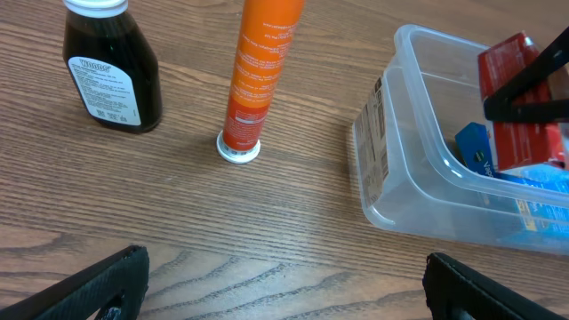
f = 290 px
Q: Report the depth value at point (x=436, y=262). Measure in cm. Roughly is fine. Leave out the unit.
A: 9
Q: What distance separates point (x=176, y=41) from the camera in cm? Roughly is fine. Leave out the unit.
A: 28
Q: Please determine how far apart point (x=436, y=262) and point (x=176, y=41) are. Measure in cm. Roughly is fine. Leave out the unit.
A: 28
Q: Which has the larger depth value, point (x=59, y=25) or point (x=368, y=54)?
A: point (x=368, y=54)
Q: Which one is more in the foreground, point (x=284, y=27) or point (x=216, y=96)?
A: point (x=284, y=27)
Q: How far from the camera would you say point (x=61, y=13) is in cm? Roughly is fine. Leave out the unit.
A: 26
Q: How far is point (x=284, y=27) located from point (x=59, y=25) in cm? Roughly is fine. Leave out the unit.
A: 24
